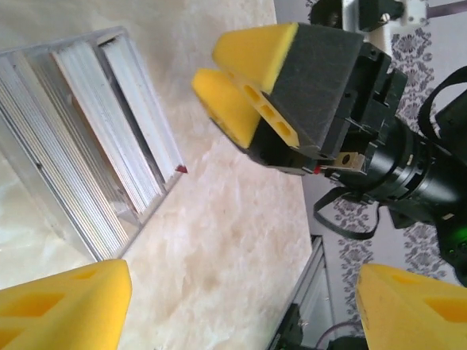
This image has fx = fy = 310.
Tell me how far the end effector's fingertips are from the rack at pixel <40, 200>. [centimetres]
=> 14.7 centimeters
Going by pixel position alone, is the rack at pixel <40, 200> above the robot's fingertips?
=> yes
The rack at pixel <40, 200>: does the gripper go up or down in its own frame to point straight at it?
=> down
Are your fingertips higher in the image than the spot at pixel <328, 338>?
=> yes
